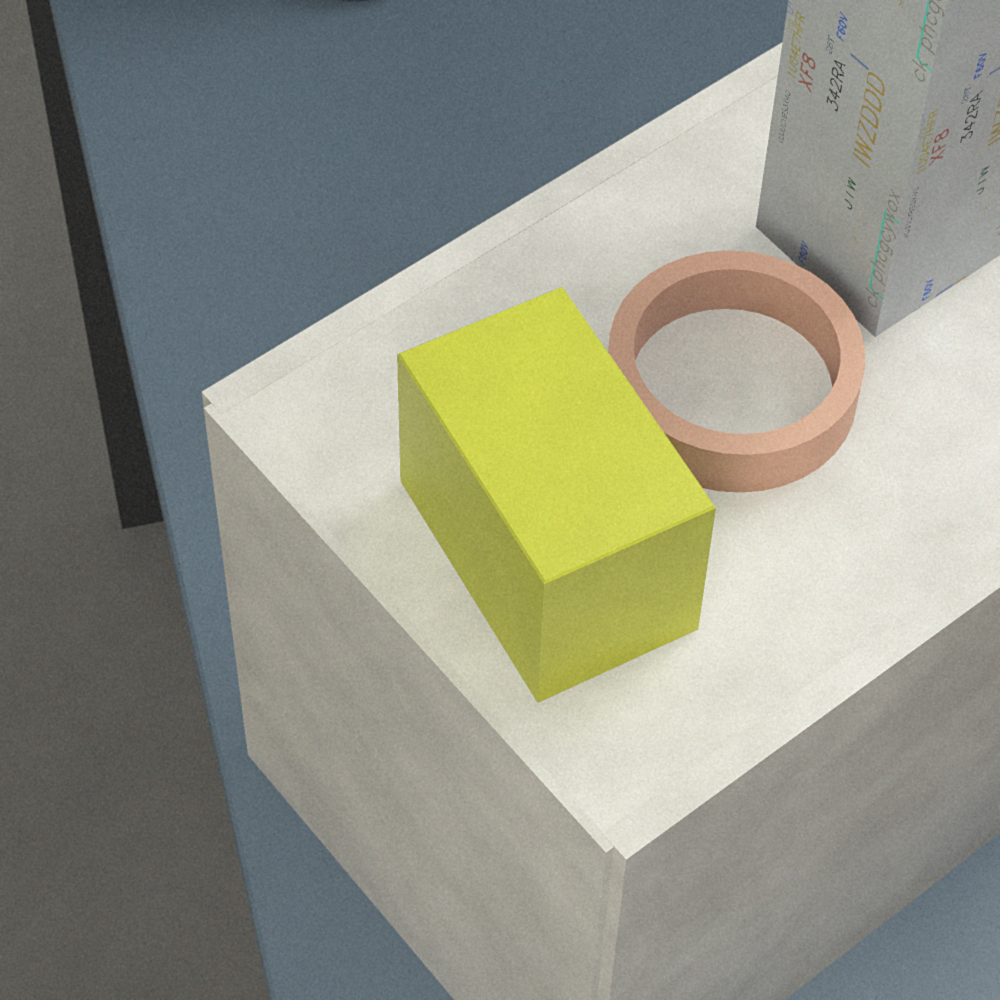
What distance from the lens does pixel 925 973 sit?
116.2 centimetres

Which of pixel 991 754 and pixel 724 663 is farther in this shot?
pixel 991 754

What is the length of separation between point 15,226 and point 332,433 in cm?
141.2

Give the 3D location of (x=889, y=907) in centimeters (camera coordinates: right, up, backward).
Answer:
(16.8, -17.6, -116.3)

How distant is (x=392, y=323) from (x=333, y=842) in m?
0.269

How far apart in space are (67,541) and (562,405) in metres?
1.308

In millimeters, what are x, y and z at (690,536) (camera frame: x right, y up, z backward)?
(63, -12, -888)

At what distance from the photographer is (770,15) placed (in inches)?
58.34

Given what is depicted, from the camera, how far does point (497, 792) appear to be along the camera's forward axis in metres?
0.956

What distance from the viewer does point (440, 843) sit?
3.431 ft

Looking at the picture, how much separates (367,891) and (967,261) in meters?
0.382

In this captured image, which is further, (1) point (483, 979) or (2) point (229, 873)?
(2) point (229, 873)

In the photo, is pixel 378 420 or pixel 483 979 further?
pixel 483 979

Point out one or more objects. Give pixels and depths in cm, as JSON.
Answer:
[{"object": "box", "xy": [552, 492], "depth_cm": 88.3}]

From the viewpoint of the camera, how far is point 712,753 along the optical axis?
3.011ft

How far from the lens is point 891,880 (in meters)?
1.134

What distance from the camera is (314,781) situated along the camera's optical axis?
1.148 meters

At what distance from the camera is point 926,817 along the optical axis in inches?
43.41
